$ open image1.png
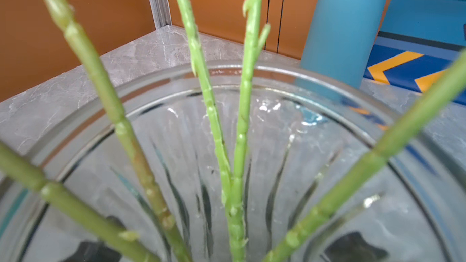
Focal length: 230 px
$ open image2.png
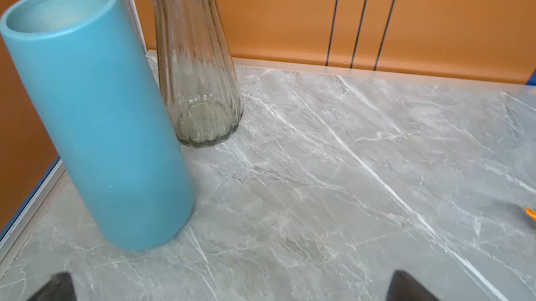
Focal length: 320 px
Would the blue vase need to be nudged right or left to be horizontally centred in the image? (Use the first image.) Left.
